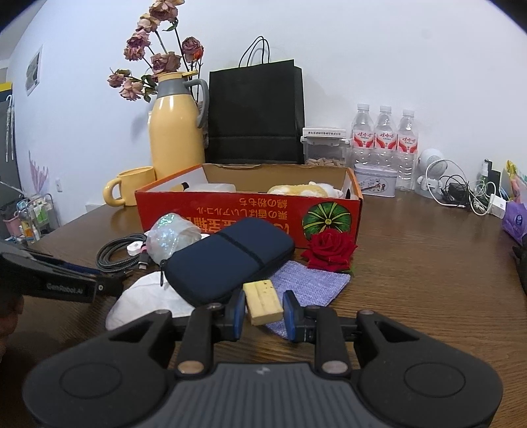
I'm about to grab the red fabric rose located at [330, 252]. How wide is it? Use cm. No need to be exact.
roughly 5 cm
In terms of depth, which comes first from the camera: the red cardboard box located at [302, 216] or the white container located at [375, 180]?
the red cardboard box
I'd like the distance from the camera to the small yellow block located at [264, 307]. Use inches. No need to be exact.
roughly 5 in
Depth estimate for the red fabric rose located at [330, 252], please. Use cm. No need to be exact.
roughly 25 cm
